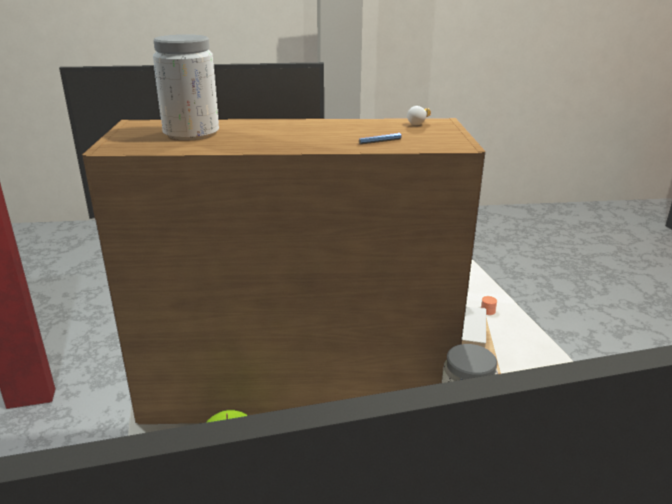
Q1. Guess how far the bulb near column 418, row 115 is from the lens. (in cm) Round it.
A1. Roughly 81 cm

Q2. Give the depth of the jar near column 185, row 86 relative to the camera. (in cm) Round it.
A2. Roughly 72 cm

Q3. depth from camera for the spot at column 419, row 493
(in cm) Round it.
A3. Roughly 41 cm

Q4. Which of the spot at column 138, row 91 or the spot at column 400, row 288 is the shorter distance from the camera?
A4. The spot at column 400, row 288

